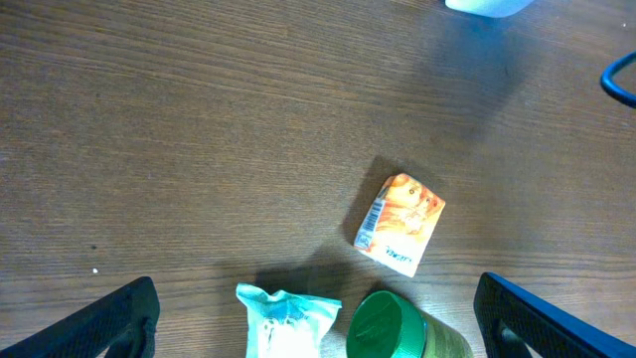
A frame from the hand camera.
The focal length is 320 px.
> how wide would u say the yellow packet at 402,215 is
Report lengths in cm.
The width of the yellow packet at 402,215 is 6 cm.
